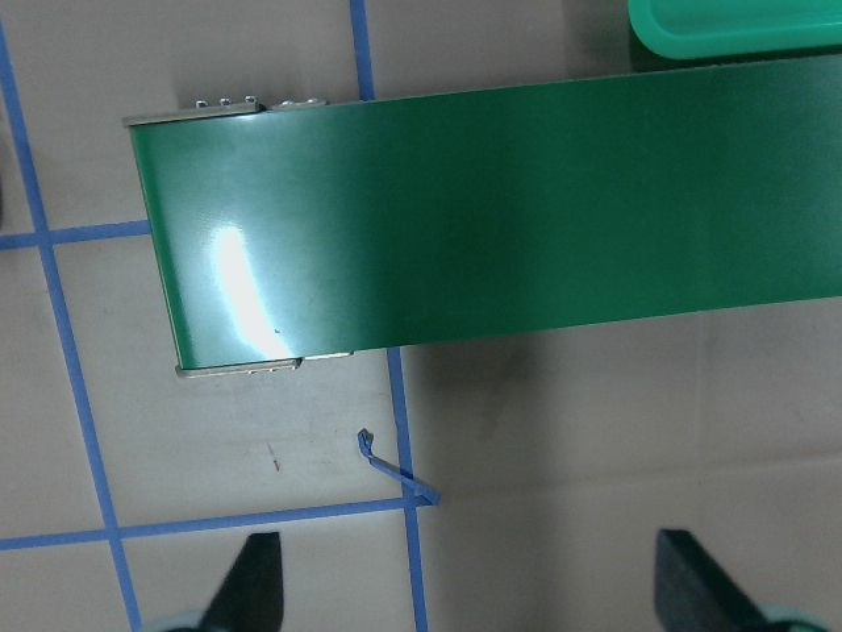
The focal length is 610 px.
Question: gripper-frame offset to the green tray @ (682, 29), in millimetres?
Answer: My fingers reach the green tray @ (682, 29) once I move 166mm right, 229mm up and 284mm forward.

